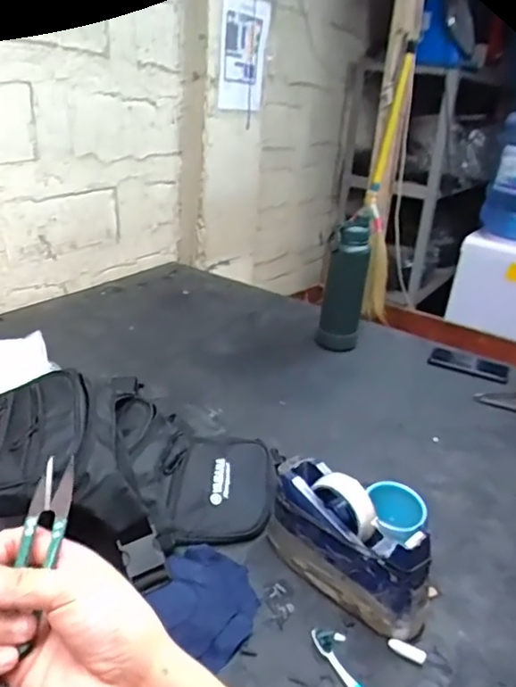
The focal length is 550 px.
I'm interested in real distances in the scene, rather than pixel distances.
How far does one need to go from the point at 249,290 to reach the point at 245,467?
33.43 inches

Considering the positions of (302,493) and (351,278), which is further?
(351,278)

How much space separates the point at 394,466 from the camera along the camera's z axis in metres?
0.91

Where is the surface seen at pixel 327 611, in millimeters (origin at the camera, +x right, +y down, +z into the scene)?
(78, 303, 624)

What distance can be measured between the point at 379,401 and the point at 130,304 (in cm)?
66.5

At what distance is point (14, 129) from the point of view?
3.938 feet

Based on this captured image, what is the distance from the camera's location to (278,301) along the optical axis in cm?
147.1

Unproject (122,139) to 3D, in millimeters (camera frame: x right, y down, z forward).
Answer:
(-355, -535, 1450)

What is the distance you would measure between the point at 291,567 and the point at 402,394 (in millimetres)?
514

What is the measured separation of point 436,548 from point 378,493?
0.10 metres

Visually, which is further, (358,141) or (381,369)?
(358,141)

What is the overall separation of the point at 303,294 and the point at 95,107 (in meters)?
0.98

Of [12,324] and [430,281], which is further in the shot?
[430,281]

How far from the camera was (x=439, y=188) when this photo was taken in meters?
2.13

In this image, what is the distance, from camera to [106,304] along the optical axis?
1374 mm

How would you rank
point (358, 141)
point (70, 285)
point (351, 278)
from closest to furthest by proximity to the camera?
1. point (351, 278)
2. point (70, 285)
3. point (358, 141)

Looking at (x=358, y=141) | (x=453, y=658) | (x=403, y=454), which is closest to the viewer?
(x=453, y=658)

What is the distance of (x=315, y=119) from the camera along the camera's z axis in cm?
215.1

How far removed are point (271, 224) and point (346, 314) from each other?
2.978 feet

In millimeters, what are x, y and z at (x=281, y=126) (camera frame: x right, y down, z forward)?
(84, -769, 1955)

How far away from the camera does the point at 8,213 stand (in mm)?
1248

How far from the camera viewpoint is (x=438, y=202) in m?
2.20

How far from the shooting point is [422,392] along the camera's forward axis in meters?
1.10
